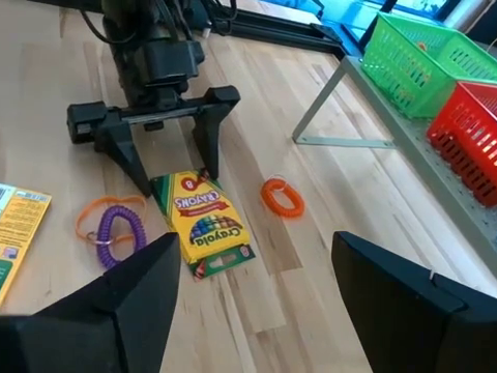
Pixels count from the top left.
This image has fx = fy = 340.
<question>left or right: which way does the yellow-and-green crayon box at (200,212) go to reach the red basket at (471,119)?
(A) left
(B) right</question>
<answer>(B) right</answer>
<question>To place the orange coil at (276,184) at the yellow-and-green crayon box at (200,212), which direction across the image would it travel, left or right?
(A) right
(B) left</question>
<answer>(B) left</answer>
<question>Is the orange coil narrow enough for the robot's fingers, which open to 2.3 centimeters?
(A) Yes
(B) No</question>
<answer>(B) No</answer>
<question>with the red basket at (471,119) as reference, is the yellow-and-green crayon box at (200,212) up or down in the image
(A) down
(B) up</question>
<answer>(A) down</answer>
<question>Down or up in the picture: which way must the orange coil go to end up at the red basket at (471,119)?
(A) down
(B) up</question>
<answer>(B) up</answer>
